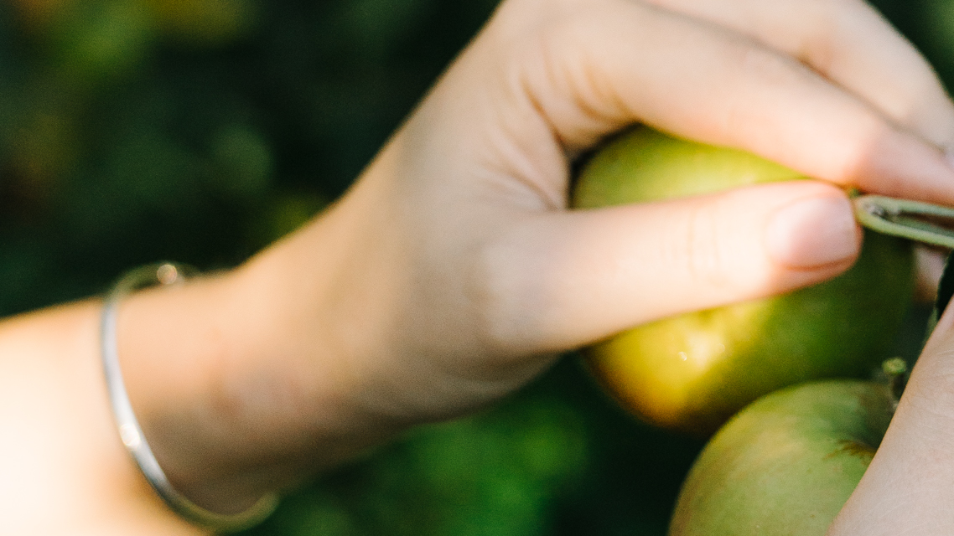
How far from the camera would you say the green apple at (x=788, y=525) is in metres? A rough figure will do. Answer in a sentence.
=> Seen from the camera, the green apple at (x=788, y=525) lies at a depth of 0.28 metres.
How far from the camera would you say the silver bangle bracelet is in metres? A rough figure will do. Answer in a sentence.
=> Seen from the camera, the silver bangle bracelet lies at a depth of 0.37 metres.
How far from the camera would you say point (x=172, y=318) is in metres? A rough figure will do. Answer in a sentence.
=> Seen from the camera, point (x=172, y=318) lies at a depth of 0.38 metres.
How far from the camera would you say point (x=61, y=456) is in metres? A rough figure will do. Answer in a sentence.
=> Seen from the camera, point (x=61, y=456) lies at a depth of 0.37 metres.
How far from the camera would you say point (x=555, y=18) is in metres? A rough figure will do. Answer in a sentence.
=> Seen from the camera, point (x=555, y=18) lies at a depth of 0.34 metres.
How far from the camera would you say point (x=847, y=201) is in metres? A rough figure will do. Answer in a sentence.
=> Seen from the camera, point (x=847, y=201) lies at a depth of 0.31 metres.
